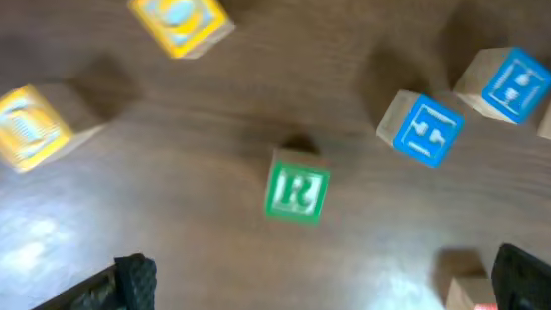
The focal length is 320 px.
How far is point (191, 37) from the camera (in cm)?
14.7
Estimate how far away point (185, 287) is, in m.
0.216
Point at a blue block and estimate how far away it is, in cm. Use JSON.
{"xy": [517, 89], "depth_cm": 16.7}
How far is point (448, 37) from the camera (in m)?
0.187
